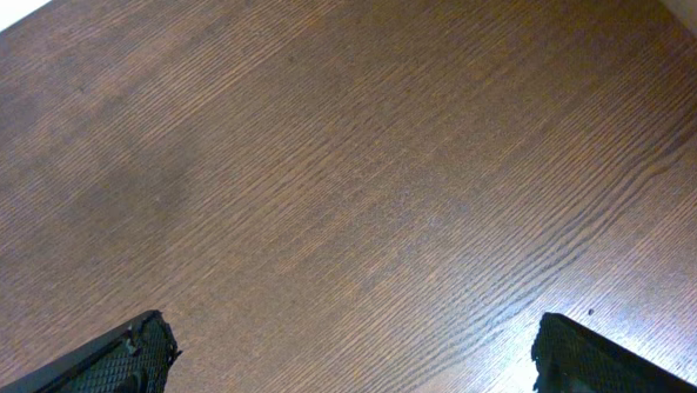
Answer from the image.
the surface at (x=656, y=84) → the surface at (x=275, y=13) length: 313 mm.
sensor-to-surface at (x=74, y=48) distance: 311 mm.
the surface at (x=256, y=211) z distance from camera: 288 mm.
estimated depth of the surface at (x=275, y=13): 313 mm.
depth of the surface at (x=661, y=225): 281 mm.
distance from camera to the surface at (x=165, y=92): 304 mm.
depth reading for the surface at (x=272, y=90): 303 mm.
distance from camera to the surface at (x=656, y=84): 299 mm.
